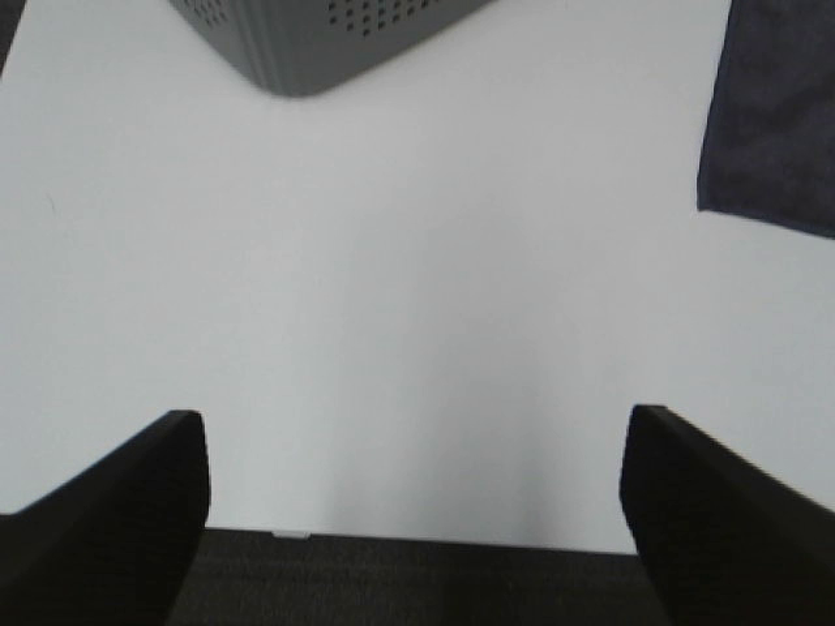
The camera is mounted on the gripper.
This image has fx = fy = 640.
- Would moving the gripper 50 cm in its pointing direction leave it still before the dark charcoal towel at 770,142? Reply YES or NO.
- NO
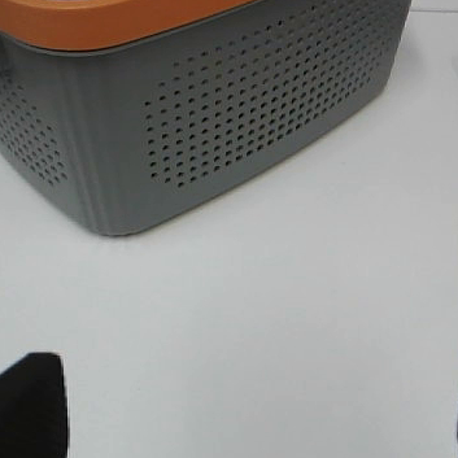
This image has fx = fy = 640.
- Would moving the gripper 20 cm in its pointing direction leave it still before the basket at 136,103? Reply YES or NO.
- YES
